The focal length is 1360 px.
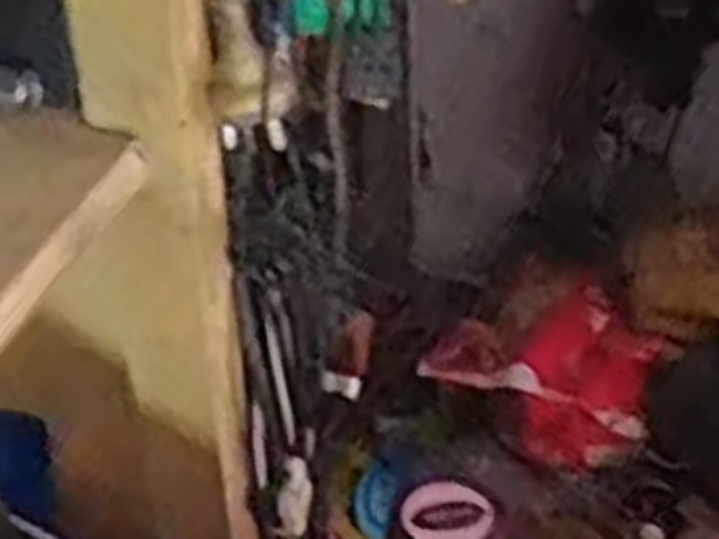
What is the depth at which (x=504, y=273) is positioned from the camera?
253.9cm

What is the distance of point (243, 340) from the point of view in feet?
2.377

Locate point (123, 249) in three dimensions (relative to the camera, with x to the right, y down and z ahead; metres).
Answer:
(-0.116, -0.010, 0.676)

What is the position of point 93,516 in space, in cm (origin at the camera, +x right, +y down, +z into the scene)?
(-16.4, 15.3, 84.4)

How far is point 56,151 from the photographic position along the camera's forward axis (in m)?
0.633

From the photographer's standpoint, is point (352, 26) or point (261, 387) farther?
point (261, 387)

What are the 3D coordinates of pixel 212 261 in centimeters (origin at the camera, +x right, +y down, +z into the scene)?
(-7.4, -0.4, 68.5)

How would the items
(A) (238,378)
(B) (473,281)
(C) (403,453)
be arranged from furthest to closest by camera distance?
1. (B) (473,281)
2. (C) (403,453)
3. (A) (238,378)

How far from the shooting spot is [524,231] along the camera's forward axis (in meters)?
2.438

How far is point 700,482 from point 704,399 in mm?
122

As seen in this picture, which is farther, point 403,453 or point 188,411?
point 403,453

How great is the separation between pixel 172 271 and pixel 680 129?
168.7 cm

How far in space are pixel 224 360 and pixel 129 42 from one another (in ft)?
0.615

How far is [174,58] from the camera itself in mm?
603

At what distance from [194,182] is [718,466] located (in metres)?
1.298

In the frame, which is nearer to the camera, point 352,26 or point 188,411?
point 352,26

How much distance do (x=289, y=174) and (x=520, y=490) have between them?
4.588ft

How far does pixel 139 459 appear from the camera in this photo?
0.832m

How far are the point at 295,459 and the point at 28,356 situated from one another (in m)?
0.168

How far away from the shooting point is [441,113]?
228.9cm

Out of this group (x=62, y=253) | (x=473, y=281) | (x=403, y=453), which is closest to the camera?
(x=62, y=253)

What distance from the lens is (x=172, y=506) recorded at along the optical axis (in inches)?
33.03

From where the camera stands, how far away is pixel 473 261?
8.322ft
